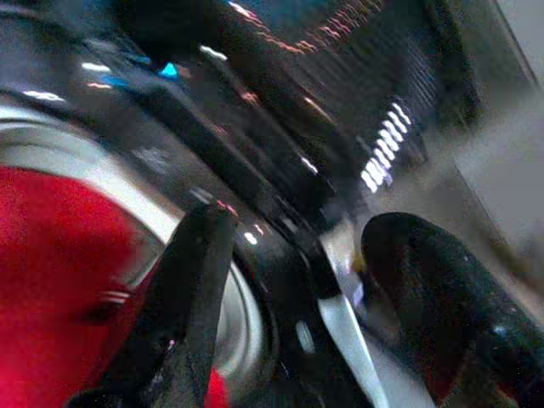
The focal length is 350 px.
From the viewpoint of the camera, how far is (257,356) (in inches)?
17.74

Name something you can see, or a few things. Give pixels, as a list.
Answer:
- garment [51, 256]

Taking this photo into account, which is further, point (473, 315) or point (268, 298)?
point (268, 298)

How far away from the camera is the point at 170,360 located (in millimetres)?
58

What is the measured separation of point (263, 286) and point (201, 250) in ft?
1.381

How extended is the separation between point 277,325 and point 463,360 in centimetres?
43.6

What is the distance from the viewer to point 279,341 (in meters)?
0.460

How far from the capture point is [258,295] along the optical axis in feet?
1.581

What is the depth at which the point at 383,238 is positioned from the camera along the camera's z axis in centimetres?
9.1

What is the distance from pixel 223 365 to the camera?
43.8 centimetres

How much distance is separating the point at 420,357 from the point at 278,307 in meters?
0.421

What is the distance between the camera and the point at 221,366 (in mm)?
435

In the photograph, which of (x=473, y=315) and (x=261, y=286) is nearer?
(x=473, y=315)

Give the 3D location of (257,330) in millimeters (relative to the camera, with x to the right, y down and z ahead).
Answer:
(-21, 179, 472)

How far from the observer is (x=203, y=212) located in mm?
87

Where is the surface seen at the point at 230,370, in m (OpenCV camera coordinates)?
(-0.052, 0.215, 0.434)

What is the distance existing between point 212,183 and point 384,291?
0.342m
